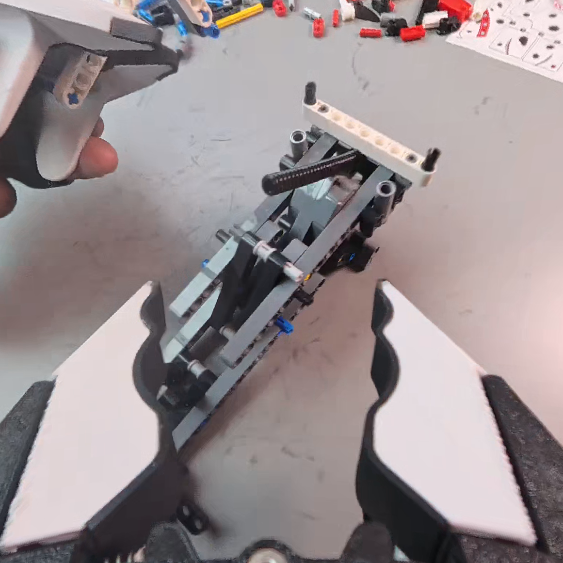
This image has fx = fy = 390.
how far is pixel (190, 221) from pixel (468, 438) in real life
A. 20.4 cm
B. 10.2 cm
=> A.
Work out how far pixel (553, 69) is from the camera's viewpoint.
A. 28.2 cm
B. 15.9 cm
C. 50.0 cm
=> A.
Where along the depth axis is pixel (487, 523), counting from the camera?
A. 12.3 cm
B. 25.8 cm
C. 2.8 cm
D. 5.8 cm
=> D.
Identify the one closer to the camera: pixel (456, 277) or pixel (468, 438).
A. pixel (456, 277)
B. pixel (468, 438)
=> B.
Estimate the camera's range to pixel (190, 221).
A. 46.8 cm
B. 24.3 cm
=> B.
